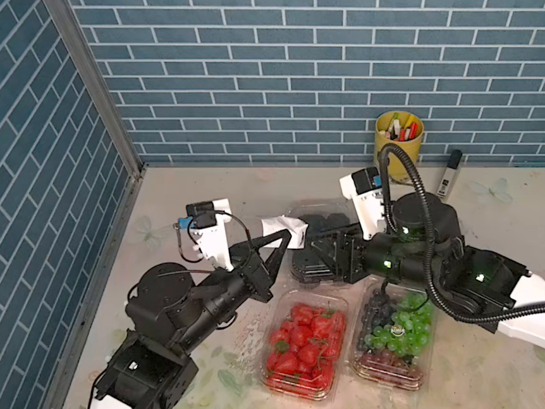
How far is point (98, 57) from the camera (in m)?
1.029
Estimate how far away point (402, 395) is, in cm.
85.9
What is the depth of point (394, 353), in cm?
85.3
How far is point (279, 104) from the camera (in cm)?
113.1
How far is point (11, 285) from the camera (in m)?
0.805
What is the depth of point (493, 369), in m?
0.894
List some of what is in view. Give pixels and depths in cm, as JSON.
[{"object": "clear box of red berries", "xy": [307, 333], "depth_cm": 87.1}]
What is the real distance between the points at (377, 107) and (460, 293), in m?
0.704
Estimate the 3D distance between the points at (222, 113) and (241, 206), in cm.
23.3
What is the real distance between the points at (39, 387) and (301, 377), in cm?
50.7
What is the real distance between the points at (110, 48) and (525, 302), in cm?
97.0
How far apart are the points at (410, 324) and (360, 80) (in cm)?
55.7
